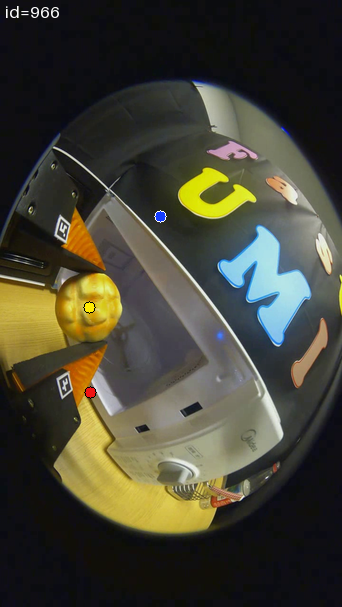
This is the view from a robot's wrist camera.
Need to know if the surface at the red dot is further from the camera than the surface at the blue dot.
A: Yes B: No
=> B
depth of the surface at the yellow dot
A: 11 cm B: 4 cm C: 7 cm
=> A
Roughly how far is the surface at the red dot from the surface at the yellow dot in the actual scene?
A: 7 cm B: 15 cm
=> B
